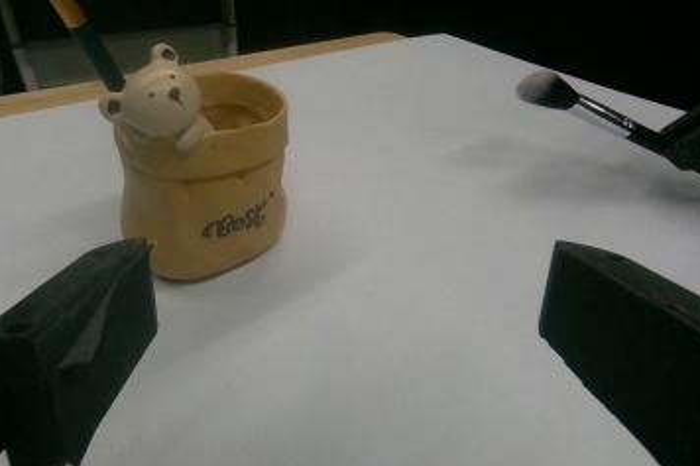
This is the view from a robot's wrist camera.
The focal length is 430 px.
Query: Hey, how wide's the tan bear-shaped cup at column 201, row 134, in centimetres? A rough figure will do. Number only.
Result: 7
